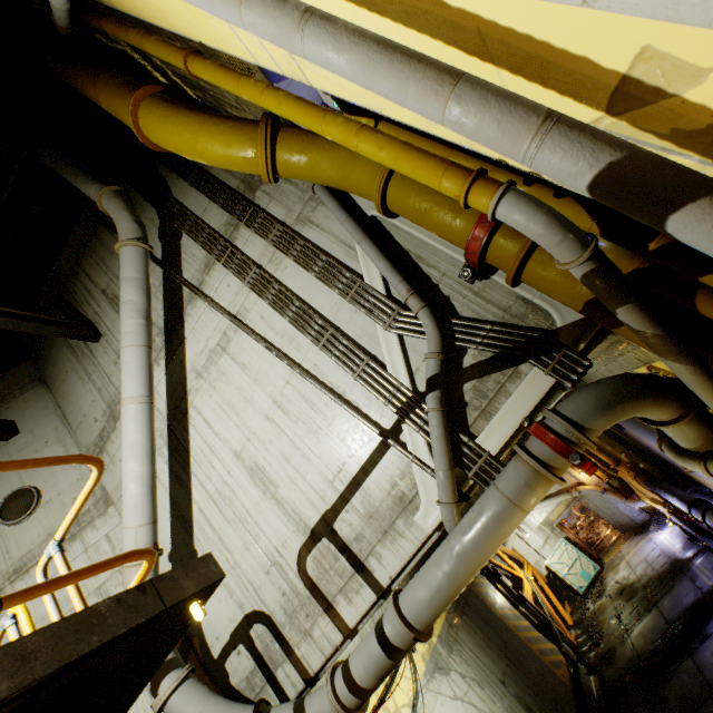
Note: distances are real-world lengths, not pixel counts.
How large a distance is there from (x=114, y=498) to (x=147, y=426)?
10.1 feet

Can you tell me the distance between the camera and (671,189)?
1505 millimetres

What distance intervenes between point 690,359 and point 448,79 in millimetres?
3279

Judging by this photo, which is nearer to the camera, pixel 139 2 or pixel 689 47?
pixel 689 47

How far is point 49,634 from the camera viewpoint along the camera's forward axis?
1794mm

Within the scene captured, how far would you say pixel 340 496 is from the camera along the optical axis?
18.4ft

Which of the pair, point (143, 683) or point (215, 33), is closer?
point (143, 683)

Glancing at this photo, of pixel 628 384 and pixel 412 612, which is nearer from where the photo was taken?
pixel 628 384

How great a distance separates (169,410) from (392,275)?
5.48 m

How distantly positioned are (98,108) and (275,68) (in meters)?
9.63

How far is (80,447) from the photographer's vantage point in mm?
8570

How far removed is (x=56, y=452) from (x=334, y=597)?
7627mm

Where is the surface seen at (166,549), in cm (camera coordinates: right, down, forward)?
(-373, 379, 699)

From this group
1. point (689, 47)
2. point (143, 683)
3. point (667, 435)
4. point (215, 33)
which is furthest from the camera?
point (667, 435)

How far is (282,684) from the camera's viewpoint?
5.58 metres

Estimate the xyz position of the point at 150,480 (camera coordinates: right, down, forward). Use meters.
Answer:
(-3.46, 2.09, 6.01)

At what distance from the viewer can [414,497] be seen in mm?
5105

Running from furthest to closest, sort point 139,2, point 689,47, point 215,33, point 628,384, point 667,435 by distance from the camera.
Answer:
point 139,2 > point 667,435 > point 215,33 > point 628,384 > point 689,47

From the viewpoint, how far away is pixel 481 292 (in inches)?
201

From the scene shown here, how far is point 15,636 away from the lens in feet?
11.2

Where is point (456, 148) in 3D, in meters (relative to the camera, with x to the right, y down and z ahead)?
(1.00, -2.07, 3.56)

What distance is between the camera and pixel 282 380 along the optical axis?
6363 millimetres

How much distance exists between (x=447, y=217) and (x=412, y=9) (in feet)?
8.60
